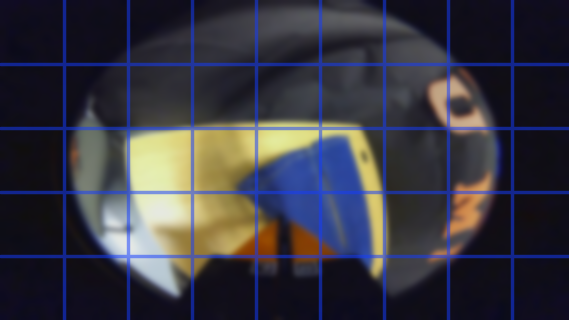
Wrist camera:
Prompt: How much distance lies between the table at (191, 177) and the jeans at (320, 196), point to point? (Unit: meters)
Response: 0.223

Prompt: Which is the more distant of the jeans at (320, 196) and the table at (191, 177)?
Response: jeans

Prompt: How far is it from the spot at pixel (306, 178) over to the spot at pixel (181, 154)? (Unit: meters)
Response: 0.203

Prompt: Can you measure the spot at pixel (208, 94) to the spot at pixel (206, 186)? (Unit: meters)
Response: 0.611

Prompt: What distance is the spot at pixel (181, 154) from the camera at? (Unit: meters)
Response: 0.134

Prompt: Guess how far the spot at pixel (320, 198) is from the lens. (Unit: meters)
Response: 0.259

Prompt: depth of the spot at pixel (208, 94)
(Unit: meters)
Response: 0.529

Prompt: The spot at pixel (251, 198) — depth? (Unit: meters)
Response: 0.170

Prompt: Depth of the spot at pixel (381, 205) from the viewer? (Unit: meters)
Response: 0.572

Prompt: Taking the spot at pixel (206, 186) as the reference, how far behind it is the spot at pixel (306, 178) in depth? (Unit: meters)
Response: 0.105

